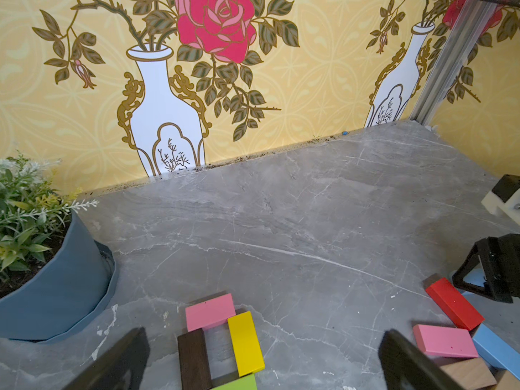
(1) With the gripper opened to 1.7 inches, will the yellow block located at (242, 327) fit between the fingers? Yes or no?
Solution: Yes.
